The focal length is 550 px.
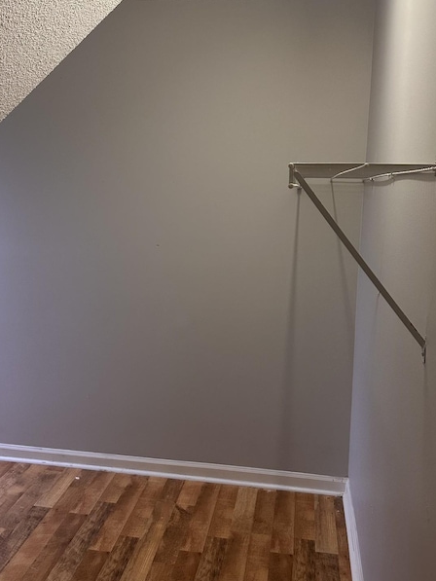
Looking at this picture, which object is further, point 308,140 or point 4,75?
point 308,140

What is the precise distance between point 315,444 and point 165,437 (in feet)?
2.55

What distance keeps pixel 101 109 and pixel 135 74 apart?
0.79ft

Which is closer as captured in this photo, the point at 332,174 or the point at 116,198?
the point at 332,174

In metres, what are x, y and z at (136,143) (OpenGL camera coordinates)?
(-0.41, 0.74, -2.73)

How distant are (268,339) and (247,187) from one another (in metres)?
0.76

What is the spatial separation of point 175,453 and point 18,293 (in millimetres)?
1188

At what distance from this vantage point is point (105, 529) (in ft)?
8.12

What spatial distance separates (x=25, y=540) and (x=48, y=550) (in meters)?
0.13

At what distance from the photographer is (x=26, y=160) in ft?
9.23

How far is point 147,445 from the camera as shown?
2.97 metres

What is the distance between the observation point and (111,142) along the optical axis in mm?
2743

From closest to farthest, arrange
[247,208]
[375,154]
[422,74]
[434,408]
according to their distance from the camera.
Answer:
[434,408]
[422,74]
[375,154]
[247,208]

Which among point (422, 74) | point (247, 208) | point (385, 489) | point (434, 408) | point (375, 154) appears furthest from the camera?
point (247, 208)

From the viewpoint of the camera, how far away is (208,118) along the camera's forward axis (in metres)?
2.67

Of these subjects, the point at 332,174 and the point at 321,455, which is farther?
the point at 321,455

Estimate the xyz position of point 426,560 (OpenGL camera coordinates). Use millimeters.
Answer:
(412, -531, -1119)

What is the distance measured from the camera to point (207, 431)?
115 inches

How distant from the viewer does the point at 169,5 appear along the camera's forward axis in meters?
2.62

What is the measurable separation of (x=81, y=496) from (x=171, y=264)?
1.23 meters

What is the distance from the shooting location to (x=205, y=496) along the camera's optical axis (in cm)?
278

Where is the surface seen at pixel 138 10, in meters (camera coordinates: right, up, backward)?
(-0.39, 1.37, -2.64)

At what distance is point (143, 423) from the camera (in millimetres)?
2954
